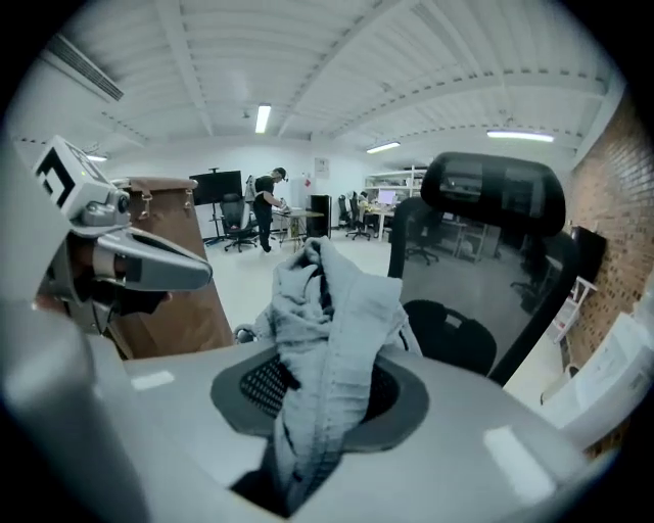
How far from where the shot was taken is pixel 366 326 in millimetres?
78

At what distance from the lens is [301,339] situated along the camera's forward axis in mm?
78

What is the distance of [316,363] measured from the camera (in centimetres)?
7.2

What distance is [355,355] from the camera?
0.07 m

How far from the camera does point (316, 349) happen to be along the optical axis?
0.250ft

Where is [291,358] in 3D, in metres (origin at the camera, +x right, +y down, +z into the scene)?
(-0.019, 0.057, 0.074)

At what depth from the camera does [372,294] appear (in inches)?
3.43

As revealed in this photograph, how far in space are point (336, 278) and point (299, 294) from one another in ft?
0.09

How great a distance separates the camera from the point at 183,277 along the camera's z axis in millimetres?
100

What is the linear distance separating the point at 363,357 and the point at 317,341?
26 mm

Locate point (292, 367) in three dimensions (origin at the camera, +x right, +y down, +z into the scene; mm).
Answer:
(-19, 62, 73)

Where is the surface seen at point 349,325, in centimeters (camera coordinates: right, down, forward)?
(1.3, 3.8, 7.8)

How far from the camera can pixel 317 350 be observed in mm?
76

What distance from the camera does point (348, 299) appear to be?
8.5cm

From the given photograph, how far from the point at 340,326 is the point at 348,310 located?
0.033ft
